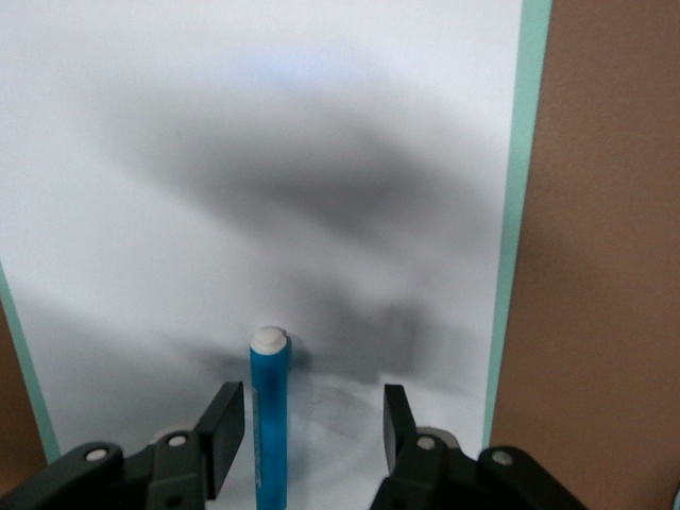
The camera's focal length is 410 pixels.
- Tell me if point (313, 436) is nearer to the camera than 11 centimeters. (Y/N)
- N.
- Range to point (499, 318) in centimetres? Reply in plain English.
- That's 17.5 centimeters.
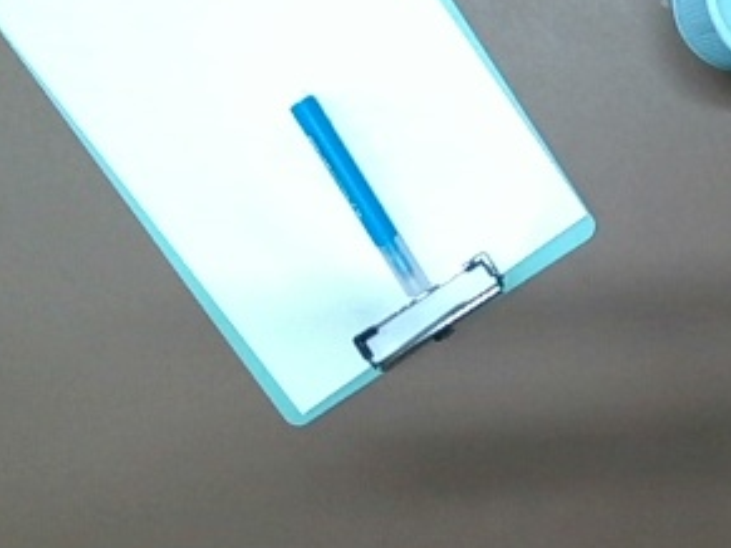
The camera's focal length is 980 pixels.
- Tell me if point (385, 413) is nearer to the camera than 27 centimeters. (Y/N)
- N.
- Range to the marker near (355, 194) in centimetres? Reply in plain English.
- That's 56.1 centimeters.
